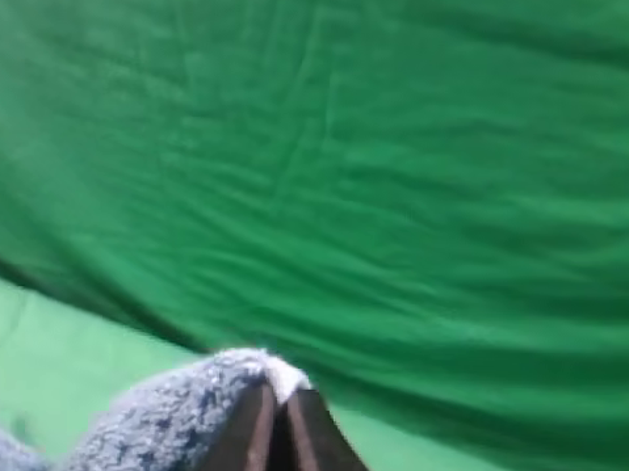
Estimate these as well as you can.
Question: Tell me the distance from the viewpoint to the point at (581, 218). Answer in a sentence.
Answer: The point at (581, 218) is at a depth of 38.1 centimetres.

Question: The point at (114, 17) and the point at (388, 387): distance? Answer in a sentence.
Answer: Measured in 3D, the distance from the point at (114, 17) to the point at (388, 387) is 35.3 centimetres.

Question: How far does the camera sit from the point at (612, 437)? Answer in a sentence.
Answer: From where the picture was taken, the point at (612, 437) is about 48.0 centimetres away.

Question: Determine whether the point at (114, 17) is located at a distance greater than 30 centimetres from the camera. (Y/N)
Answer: Y

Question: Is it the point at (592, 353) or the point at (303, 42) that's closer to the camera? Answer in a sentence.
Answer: Between the point at (592, 353) and the point at (303, 42), the one more in the foreground is the point at (303, 42).

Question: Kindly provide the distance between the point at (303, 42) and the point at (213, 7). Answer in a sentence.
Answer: distance from the point at (303, 42) to the point at (213, 7) is roughly 6.0 centimetres

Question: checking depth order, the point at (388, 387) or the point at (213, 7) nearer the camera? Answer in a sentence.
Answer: Of the two, the point at (388, 387) and the point at (213, 7), the one nearest the camera is the point at (213, 7).

